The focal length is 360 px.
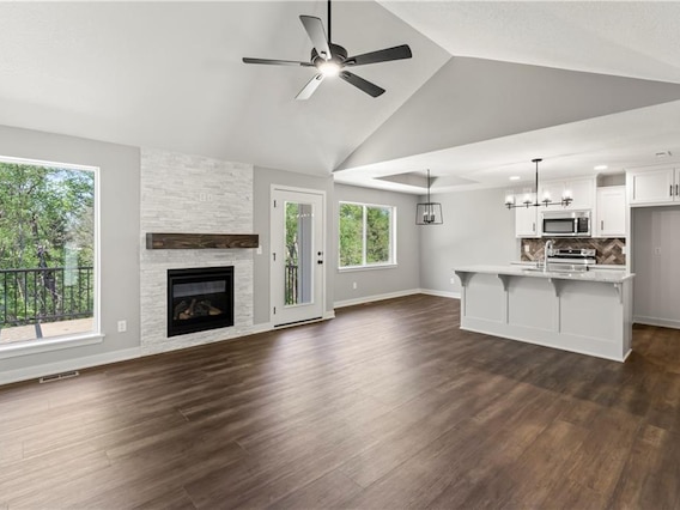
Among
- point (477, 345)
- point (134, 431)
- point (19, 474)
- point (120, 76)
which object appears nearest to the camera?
point (19, 474)

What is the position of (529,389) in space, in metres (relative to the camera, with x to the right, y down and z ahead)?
(1.79, 1.27, 3.33)

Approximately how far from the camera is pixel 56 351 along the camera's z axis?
3832 millimetres

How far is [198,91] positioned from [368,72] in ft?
5.99

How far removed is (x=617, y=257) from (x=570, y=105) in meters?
4.12

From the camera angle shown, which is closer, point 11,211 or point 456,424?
point 456,424

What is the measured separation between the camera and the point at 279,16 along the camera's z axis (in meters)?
3.14

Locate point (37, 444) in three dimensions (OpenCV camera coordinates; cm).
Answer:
(-210, 132, 250)

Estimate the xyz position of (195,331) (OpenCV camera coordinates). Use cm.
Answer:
(-195, 103, 485)

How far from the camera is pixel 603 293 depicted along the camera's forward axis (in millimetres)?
4194

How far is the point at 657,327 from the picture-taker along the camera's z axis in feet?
18.8

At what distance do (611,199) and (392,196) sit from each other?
169 inches

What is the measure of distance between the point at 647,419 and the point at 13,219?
609cm

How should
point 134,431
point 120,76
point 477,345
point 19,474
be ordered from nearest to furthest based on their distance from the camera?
point 19,474 < point 134,431 < point 120,76 < point 477,345

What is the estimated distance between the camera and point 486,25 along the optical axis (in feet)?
8.82

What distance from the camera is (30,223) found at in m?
3.85

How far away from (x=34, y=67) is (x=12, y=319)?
8.50 ft

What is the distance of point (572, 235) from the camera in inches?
250

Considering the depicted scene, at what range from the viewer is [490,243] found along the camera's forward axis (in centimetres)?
799

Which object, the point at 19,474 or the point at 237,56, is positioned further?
the point at 237,56

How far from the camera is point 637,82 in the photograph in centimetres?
302

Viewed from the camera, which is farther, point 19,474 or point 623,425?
point 623,425

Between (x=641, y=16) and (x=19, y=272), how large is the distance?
5558 mm
